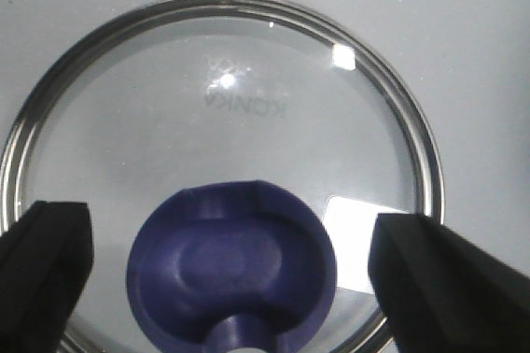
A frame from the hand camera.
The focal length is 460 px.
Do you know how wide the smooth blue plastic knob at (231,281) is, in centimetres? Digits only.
6.0
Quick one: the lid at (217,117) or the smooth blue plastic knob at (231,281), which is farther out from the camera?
lid
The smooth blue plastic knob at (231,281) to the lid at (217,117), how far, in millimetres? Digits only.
69
